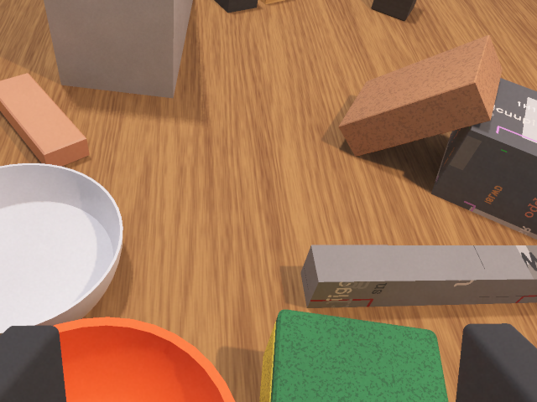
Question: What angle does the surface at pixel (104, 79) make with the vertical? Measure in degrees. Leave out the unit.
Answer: 0

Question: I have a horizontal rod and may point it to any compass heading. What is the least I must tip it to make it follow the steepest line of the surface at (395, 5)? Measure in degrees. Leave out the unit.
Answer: 90

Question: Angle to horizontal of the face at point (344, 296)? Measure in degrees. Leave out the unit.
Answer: 90

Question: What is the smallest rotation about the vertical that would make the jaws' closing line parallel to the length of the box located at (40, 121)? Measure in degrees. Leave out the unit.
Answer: 48

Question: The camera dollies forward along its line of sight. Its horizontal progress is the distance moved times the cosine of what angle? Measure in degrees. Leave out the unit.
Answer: 48

